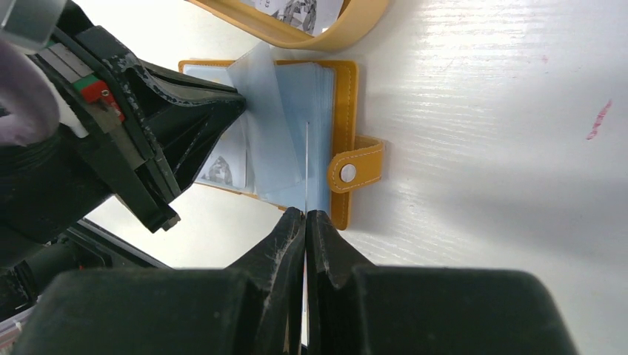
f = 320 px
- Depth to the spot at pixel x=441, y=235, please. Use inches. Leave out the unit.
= 7.1
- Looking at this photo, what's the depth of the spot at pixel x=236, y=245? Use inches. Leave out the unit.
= 11.2
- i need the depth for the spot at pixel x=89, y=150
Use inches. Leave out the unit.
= 4.3
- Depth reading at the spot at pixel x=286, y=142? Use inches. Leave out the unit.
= 8.2
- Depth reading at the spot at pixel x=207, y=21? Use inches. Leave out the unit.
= 9.2
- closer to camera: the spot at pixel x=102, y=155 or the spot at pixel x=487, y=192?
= spot at pixel x=102, y=155
